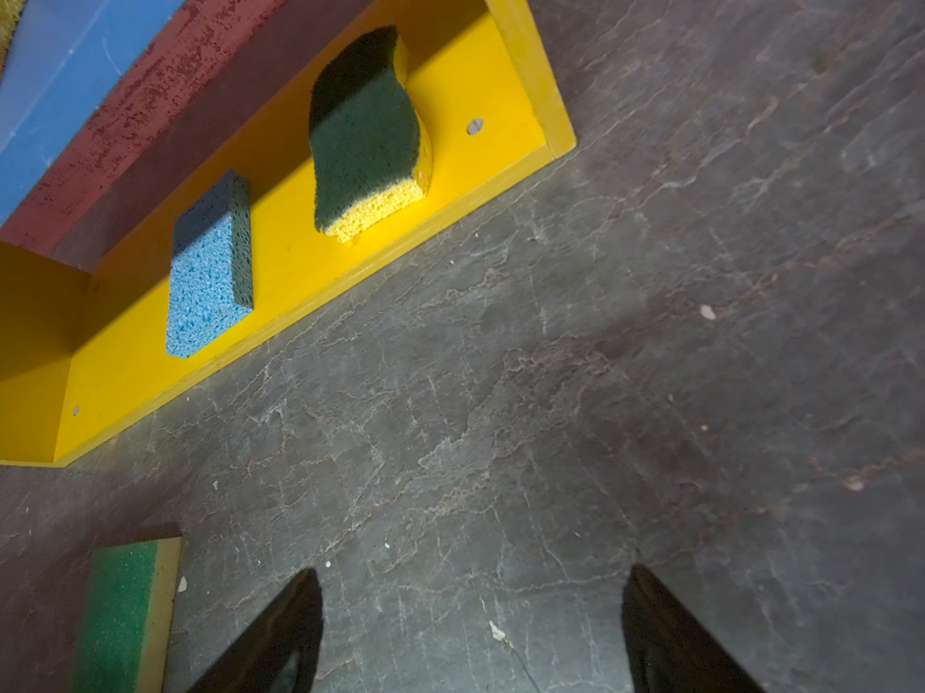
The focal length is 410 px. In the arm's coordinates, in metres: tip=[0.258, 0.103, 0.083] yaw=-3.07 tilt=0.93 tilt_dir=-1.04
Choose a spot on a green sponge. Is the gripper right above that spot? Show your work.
Green sponge: pixel (121, 633)
Spot straight below the gripper: (568, 566)
Offset right in the image ≈ -0.270 m
Offset up in the image ≈ -0.047 m
Image right, in the arm's axes = (cos(yaw), sin(yaw)) = (cos(-3.07), sin(-3.07)) = (-0.997, -0.072)
Image up, in the arm's axes = (-sin(yaw), cos(yaw)) = (0.072, -0.997)
Move = offset right * image right + offset up * image up = -0.270 * (-0.997, -0.072) + (-0.047) * (0.072, -0.997) = (0.266, 0.066) m
Target = tip + move = (0.258, 0.103) + (0.266, 0.066) = (0.524, 0.169) m
Distance to move = sqrt(0.266^2 + 0.066^2) = 0.274 m
Lined up (within 0.02 m)? 0.274 >= 0.02, so no
